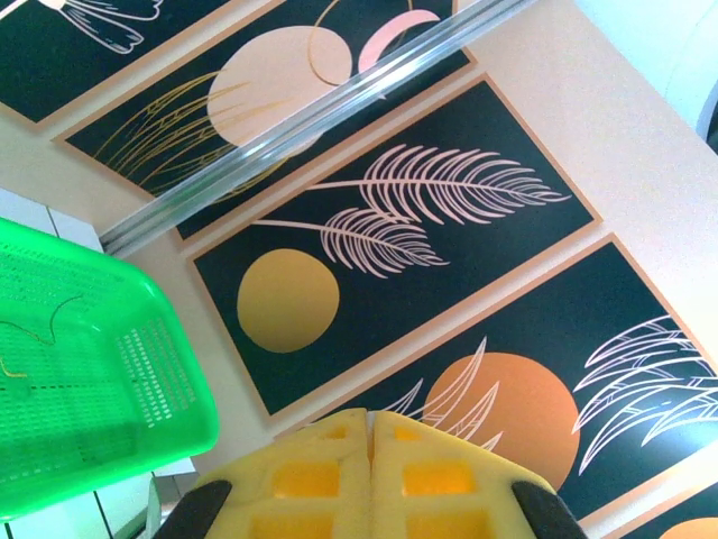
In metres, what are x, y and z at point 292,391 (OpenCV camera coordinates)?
(-0.106, 0.195, 0.726)

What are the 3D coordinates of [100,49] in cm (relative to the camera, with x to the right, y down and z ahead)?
(-29.5, -25.5, 50.4)

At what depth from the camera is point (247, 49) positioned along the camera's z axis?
24.12 inches

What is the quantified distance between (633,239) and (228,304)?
0.67 meters

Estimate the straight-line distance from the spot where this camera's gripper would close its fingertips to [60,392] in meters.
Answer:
0.53

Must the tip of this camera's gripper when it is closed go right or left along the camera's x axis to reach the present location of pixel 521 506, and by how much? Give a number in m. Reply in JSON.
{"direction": "right", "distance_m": 0.020}

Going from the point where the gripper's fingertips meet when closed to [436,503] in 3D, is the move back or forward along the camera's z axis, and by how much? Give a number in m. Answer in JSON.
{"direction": "back", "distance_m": 0.034}

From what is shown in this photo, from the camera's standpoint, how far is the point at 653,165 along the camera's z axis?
2.291 ft

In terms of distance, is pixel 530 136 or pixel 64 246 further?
pixel 530 136

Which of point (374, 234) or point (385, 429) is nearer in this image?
point (385, 429)

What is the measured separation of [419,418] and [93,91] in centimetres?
63.4

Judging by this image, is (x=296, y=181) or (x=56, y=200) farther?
(x=296, y=181)

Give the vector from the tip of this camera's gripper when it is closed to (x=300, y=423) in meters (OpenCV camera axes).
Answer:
(-0.093, 0.210, 0.620)

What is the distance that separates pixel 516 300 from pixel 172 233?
0.62 metres

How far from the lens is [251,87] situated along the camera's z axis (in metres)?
0.68

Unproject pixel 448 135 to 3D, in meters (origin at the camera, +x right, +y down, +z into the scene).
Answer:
(0.159, -0.238, 0.770)

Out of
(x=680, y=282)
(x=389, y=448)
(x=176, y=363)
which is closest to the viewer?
(x=389, y=448)

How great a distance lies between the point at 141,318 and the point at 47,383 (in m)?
0.15

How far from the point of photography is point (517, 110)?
0.76m

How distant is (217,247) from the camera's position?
0.80m

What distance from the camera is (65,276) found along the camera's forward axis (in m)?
0.51

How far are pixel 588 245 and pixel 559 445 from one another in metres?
0.31

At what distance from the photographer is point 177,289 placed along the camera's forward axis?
0.79m

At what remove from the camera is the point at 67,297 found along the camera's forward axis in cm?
54.0

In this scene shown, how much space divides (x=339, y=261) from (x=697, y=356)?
1.820 feet

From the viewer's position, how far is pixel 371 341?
0.72m

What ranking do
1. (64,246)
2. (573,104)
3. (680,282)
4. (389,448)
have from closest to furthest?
(389,448)
(64,246)
(680,282)
(573,104)
